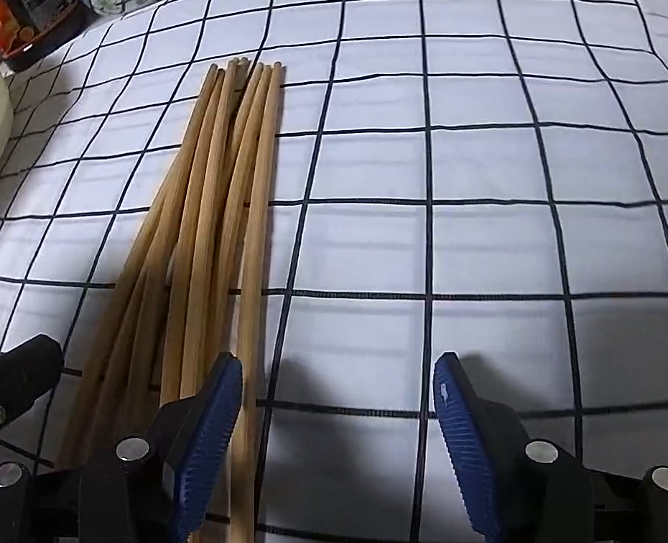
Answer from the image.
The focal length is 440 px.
How far away from the viewer does the spot at pixel (481, 540) sit? Answer: 4.0 inches
Which is further into the scene, the spot at pixel (313, 75) or the spot at pixel (327, 249)? Answer: the spot at pixel (313, 75)
What's the as-the-crow-flies distance from the spot at pixel (481, 540) to the spot at pixel (327, 249)? Answer: 4.3 inches
What is the depth value of the spot at pixel (409, 73)? Answer: 7.9 inches
If I'm looking through this camera, how far away is the spot at pixel (92, 291)? Answer: 6.8 inches
How far from the camera would you say the spot at pixel (302, 1) is? Answer: 9.6 inches
Distance from the spot at pixel (350, 40) to the spot at pixel (313, 75)? Answer: 1.4 inches
